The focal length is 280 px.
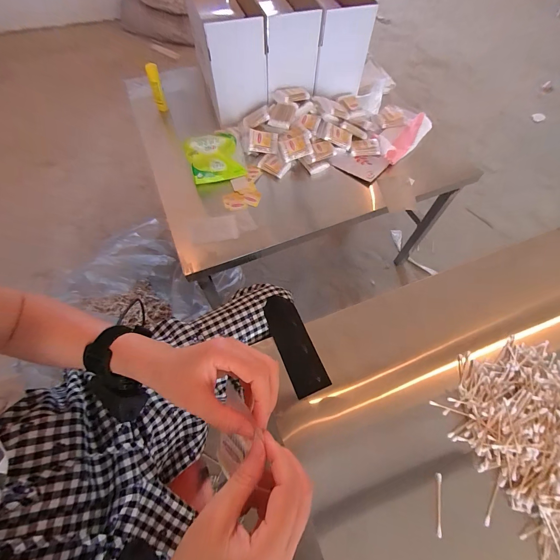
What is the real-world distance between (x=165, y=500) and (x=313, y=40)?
965 mm

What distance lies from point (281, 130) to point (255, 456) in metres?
0.732

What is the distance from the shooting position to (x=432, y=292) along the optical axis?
684 millimetres

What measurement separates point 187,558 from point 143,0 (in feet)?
9.720

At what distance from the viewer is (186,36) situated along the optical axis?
6.523ft

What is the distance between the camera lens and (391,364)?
26.03 inches

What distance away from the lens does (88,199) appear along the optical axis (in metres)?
1.402

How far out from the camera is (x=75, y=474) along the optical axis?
0.306 metres

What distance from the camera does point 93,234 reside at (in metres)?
1.282

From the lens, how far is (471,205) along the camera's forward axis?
3.830 feet

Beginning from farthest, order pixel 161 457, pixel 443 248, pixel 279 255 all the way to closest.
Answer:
pixel 443 248 → pixel 279 255 → pixel 161 457

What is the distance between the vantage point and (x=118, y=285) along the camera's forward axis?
854 millimetres

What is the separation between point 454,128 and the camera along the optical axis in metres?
1.596

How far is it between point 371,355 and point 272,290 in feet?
1.094

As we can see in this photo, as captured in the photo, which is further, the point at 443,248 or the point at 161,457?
the point at 443,248

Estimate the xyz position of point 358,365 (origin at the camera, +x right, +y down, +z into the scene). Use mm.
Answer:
(192, 210, 693)

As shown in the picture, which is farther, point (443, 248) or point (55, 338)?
point (443, 248)

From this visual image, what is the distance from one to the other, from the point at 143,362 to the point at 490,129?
2.085 m

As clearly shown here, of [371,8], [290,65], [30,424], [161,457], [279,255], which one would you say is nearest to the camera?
[30,424]

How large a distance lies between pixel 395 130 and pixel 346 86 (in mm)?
221

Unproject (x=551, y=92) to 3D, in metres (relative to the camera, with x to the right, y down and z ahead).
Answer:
(1.873, -1.291, 1.944)

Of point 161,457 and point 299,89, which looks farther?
point 299,89

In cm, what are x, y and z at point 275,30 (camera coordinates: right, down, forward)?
(-1.1, -60.4, 68.4)
